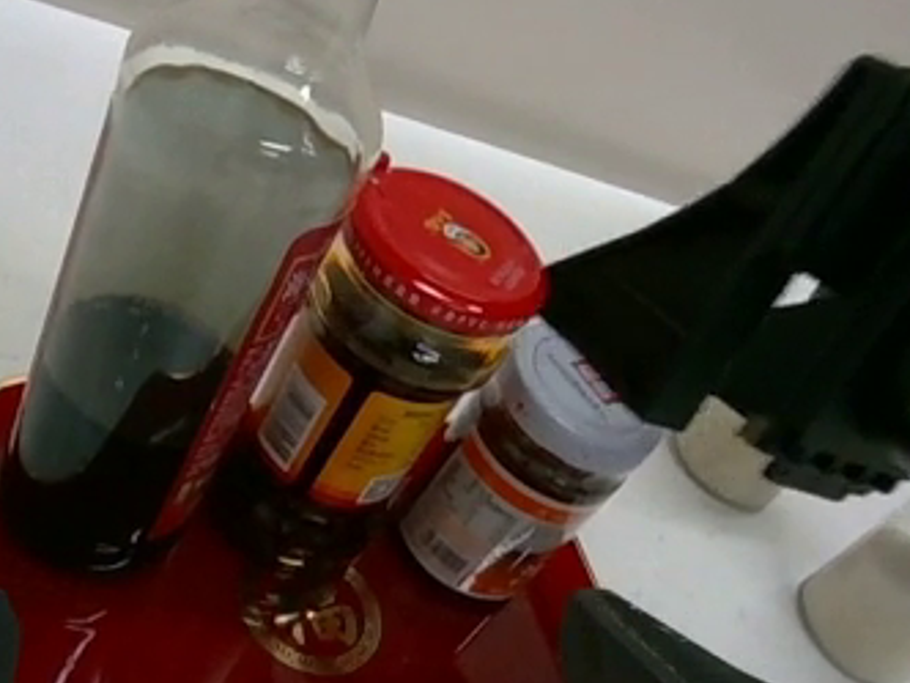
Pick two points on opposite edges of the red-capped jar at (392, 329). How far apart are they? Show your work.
Real size ~ 14.1 cm
Edges: (237, 542), (486, 201)
Size in the image = sqrt((486 - 237)**2 + (542 - 201)**2) = 422 px
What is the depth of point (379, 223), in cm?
29.5
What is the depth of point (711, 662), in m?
0.112
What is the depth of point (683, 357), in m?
0.272
